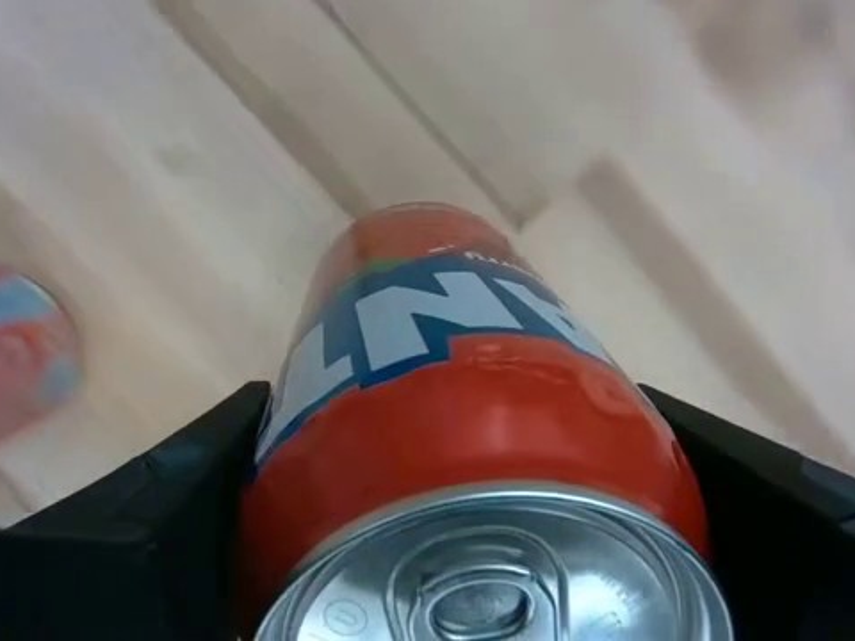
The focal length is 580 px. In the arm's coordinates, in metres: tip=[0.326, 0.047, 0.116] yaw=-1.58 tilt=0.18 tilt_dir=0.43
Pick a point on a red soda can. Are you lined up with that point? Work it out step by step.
Red soda can: at (460, 412)
Going straight down, the gripper lands at: (467, 413)
Error right in the image ≈ -0.001 m
Error up in the image ≈ 0.018 m
Image right, in the arm's axes = (cos(yaw), sin(yaw)) = (cos(-1.58), sin(-1.58)) = (-0.009, -1.000)
Image up, in the arm's axes = (-sin(yaw), cos(yaw)) = (1.000, -0.009)
Move = error right * image right + error up * image up = -0.001 * (-0.009, -1.000) + 0.018 * (1.000, -0.009) = (0.018, 0.001) m
Target = tip + move = (0.326, 0.047) + (0.018, 0.001) = (0.344, 0.048) m
Distance to move = sqrt(0.018^2 + 0.001^2) = 0.018 m
Lined up (within 0.02 m)? 0.018 < 0.02, so yes
